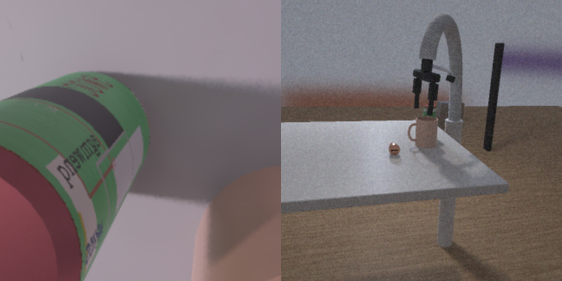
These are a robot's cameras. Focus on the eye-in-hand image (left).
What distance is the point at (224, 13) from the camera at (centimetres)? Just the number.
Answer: 22.5
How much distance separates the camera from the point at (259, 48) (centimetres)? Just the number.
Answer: 22.6
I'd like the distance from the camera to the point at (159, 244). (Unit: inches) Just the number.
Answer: 9.9
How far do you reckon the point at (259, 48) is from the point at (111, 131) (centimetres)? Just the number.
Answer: 8.7
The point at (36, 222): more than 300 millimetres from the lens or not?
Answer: No
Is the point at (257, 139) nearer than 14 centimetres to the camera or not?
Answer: No
